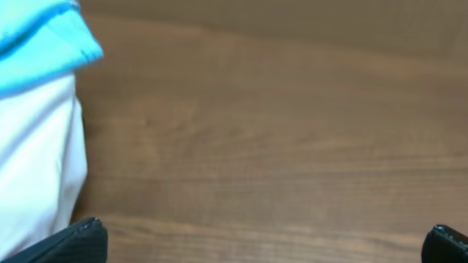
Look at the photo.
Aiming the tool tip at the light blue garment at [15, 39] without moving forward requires 181 mm to the left and 19 mm up.
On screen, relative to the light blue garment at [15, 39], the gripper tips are lower.
